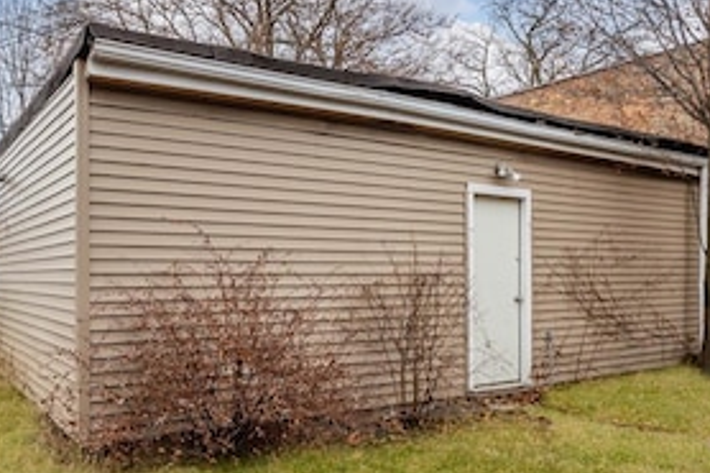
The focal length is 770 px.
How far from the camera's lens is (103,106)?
5038 mm

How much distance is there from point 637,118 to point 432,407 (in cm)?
760

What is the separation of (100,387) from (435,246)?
10.9 ft

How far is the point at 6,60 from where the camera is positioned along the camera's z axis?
18670 mm

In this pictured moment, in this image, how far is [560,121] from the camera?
26.6 ft

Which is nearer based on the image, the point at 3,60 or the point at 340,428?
the point at 340,428

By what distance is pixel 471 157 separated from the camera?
7418 mm

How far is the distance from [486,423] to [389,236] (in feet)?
5.72

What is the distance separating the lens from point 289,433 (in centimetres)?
519

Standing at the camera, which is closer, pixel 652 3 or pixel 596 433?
pixel 596 433

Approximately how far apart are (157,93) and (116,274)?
1.28 m

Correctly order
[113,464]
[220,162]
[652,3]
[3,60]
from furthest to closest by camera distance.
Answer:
1. [3,60]
2. [652,3]
3. [220,162]
4. [113,464]

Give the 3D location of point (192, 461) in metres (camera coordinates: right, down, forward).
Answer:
(-1.07, 1.48, 4.93)

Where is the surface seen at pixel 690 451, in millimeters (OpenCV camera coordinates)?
(2353, 1530, 5616)

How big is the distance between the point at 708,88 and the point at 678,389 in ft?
11.6

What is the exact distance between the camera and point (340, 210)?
20.7 feet

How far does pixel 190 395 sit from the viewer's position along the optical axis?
190 inches

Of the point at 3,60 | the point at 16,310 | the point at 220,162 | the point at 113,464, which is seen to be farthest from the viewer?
the point at 3,60

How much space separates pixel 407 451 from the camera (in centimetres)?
542

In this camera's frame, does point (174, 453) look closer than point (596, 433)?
Yes

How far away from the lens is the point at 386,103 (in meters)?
6.44

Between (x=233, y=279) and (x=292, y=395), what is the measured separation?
93cm

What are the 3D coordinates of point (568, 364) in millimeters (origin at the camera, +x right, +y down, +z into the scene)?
(2245, 1380, 8416)
